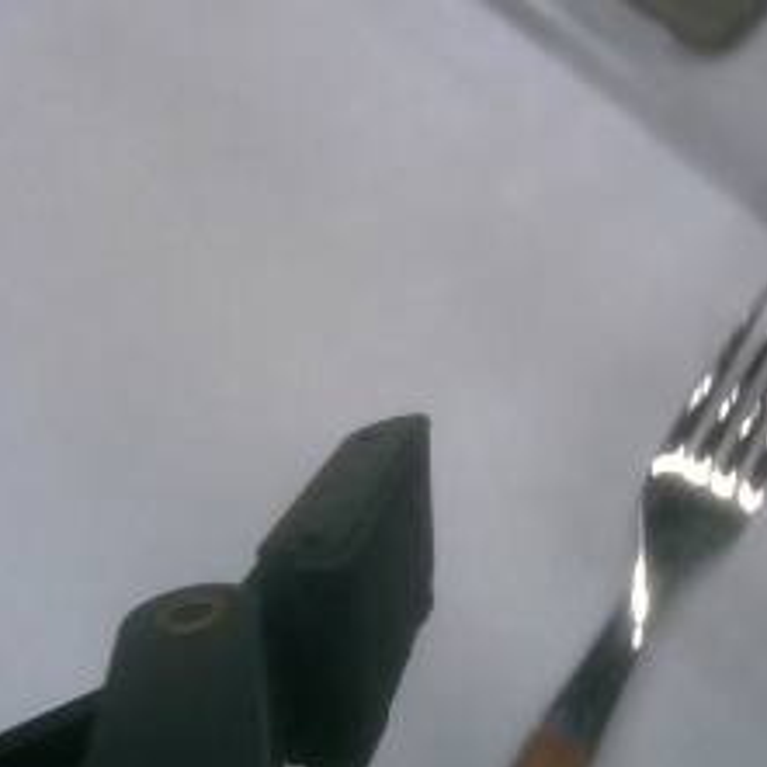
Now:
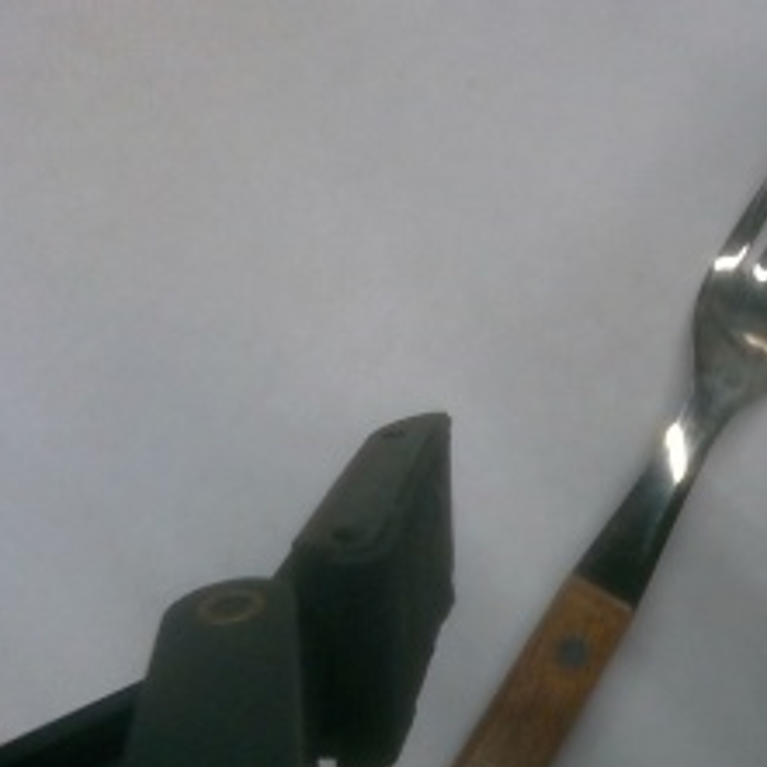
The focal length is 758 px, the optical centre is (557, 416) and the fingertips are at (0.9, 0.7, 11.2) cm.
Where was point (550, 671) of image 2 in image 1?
out of view
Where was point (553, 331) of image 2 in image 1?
[524, 510]
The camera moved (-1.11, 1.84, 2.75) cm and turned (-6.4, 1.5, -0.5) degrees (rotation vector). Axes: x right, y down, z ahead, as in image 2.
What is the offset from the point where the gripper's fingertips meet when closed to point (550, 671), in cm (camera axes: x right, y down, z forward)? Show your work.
In image 1: out of view, so can't triangulate
Estimated depth ≈ 12.7 cm
Right of the camera = (x - centre x) × depth / focal length = (550 - 557) × 12.7 / 758 = -0.1 cm
Down from the camera = (y - centre y) × depth / focal length = (671 - 416) × 12.7 / 758 = 4.3 cm
From the fingertips = (right, down, depth) - fingertips = (-0.1, 4.3, 12.7) - (0.9, 0.7, 11.2) = (-1.0, 3.6, 1.5) cm
If I closed now, would that point be between the fingertips? no
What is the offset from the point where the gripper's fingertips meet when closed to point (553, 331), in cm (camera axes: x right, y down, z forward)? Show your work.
In image 1: (524, 510)
Lens distortion: small
Without the rotation = (524, 510) rotated by (6.4, -1.5, 0.5) degrees = (504, 425)
Disparity in y = 425 - 331 = 94 px
Pixels from centre = 425 - 416 = 9 px
Depth = (focal length × move down - pixels from centre × move ahead) / disparity = (758 × 1.84 - 9 × 2.75) / 94 = (1394.72 - 24.75) / 94 = 1369.97 / 94 = 14.6 cm
Right of the camera = (x - centre x) × depth / focal length = (553 - 557) × 14.6 / 758 = -0.1 cm
Down from the camera = (y - centre y) × depth / focal length = (331 - 416) × 14.6 / 758 = -1.6 cm
From the fingertips = (right, down, depth) - fingertips = (-0.1, -1.6, 14.6) - (0.9, 0.7, 11.2) = (-1.0, -2.3, 3.4) cm
If I closed now, would that point be between the fingertips? no
